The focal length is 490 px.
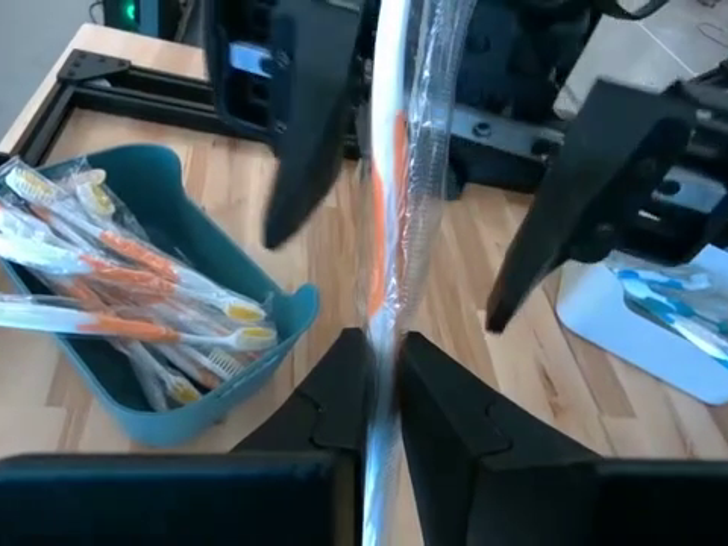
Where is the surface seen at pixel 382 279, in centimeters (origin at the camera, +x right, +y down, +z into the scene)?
(0.4, 0.1, 10.6)

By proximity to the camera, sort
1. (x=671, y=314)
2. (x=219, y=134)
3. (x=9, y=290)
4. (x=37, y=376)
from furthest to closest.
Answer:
(x=219, y=134), (x=671, y=314), (x=9, y=290), (x=37, y=376)

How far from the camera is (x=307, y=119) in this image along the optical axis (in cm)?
14.6

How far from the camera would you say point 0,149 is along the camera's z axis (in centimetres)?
42.1

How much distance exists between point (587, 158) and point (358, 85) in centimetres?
7.6

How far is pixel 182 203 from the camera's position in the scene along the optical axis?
1.258 feet

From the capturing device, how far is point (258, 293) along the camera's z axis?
356 millimetres

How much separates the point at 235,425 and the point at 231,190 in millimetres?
249

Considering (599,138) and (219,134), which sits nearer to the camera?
(599,138)

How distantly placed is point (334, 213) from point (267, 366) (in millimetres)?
241

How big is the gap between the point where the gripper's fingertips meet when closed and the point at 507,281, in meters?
0.041

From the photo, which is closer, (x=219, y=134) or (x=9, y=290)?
(x=9, y=290)

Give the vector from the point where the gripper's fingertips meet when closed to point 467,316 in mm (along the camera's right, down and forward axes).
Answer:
(93, 21, 362)

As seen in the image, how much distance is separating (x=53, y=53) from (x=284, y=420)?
258.7cm

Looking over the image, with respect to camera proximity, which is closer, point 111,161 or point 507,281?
point 507,281

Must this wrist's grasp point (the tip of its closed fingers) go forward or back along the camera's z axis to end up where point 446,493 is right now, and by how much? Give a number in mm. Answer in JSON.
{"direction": "back", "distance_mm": 40}

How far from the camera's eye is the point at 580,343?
19.46 inches

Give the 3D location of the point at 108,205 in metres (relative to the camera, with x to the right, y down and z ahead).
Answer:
(-0.178, -0.047, 0.331)

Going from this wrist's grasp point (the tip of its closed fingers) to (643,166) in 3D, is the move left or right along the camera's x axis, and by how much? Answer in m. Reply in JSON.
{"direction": "right", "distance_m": 0.078}

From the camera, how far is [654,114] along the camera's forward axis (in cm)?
14.3

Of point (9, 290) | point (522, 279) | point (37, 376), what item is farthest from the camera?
point (9, 290)

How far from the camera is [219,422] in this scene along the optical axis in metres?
0.330

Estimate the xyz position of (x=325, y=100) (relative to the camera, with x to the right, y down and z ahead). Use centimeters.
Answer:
(-1.2, -5.2, 14.9)

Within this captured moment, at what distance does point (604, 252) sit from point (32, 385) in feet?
1.109

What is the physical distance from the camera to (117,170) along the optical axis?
0.360 m

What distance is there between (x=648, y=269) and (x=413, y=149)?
440 millimetres

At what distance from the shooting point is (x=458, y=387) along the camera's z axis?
77mm
